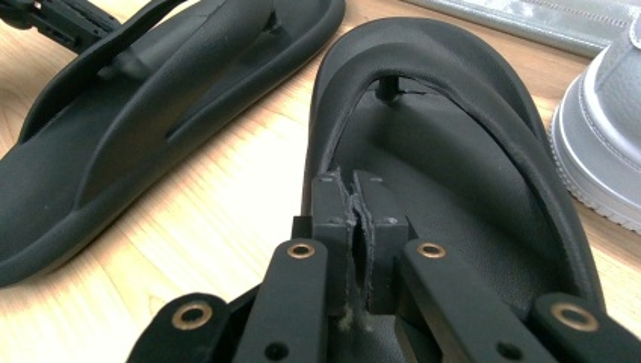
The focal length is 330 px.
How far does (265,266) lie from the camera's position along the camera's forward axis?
0.541ft

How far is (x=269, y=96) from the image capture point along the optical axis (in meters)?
0.220

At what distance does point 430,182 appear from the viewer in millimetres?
155

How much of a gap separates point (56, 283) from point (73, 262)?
1.3 cm

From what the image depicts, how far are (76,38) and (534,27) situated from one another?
11.22 inches

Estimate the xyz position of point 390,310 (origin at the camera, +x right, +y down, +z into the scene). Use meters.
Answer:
(0.017, 0.032, 0.080)

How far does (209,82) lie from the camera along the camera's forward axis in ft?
0.593

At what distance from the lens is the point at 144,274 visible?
0.577ft

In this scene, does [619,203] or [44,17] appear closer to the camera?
[619,203]

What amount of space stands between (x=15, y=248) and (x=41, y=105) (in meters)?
0.088

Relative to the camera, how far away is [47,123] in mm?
207

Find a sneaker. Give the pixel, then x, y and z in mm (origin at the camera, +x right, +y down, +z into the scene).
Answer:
[605,127], at (107, -20, 122)

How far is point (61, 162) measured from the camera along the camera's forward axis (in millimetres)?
194

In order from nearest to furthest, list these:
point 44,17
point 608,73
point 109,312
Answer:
point 608,73, point 109,312, point 44,17

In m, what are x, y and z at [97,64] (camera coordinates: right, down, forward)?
(-0.139, -0.073, 0.204)

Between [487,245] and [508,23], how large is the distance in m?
0.153

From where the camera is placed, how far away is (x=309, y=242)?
74 mm

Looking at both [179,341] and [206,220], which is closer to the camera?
[179,341]
